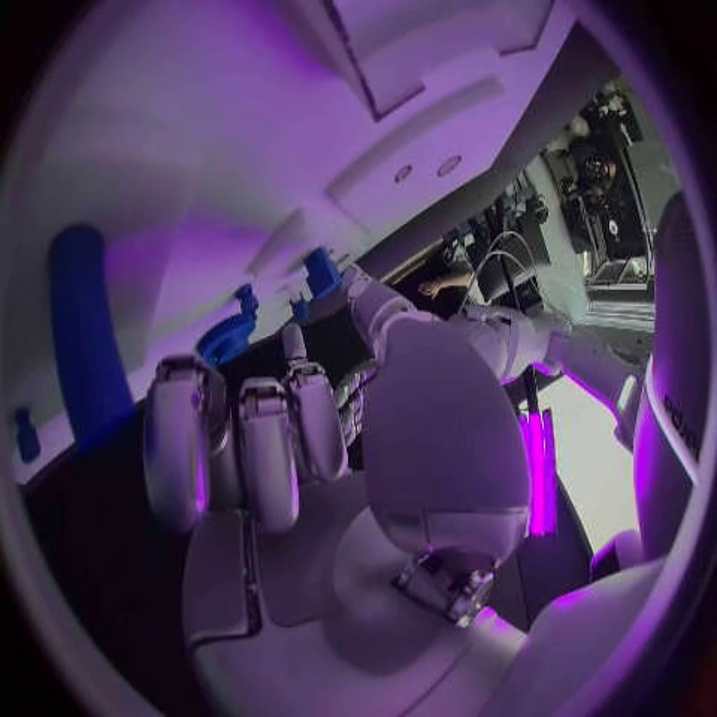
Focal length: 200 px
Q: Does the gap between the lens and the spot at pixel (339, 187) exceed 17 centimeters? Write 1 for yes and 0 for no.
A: 0
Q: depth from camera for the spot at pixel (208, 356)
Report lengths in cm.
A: That's 15.4 centimeters.
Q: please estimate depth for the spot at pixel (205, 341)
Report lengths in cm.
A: Its depth is about 14.7 centimeters.
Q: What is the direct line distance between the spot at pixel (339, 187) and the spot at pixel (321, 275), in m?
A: About 0.053 meters apart.
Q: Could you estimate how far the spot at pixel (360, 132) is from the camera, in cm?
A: 6.8 centimeters, roughly.
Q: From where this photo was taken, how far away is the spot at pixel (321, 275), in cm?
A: It's about 13.6 centimeters away.
